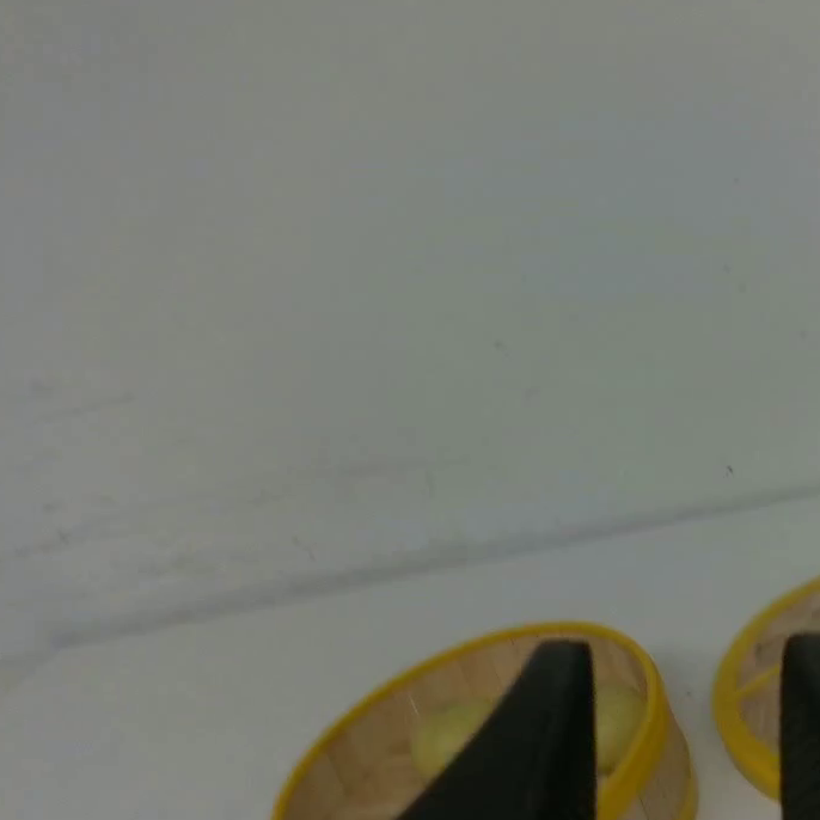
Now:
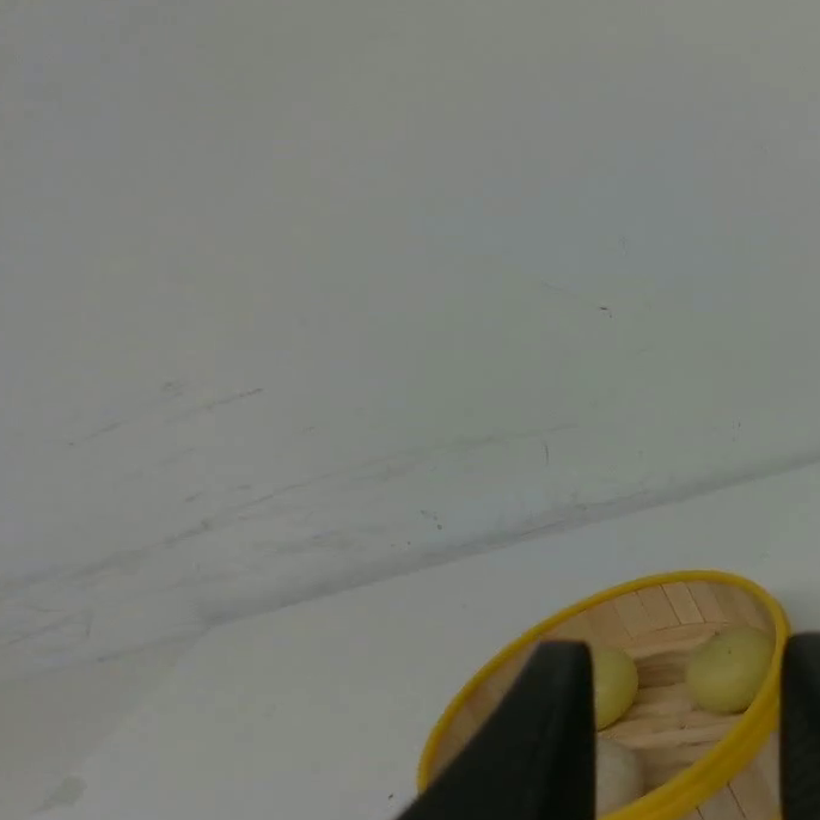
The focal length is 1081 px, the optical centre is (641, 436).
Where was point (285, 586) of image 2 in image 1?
[141, 610]
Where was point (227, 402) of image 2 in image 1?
[95, 414]
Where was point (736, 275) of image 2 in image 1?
[634, 329]
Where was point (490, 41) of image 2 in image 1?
[404, 76]
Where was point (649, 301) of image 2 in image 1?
[545, 348]
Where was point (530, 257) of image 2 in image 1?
[428, 293]
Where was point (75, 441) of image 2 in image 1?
out of view
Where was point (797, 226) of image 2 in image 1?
[696, 287]
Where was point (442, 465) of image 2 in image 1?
[320, 496]
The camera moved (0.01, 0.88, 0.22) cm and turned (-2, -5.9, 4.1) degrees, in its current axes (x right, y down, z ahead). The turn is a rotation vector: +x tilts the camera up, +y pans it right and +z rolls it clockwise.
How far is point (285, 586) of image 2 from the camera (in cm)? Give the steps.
Match in image 1: (141, 610)
Lens distortion: small
With the camera's turn undone = (141, 610) rotated by (2, 5.9, -4.1) degrees = (284, 595)
Disparity in y = 595 - 586 = 9 px, too small to triangulate
Depth by eye ≈ 111.3 cm
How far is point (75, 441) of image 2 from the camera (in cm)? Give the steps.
Match in image 1: out of view, so can't triangulate
Depth by eye ≈ 108.5 cm
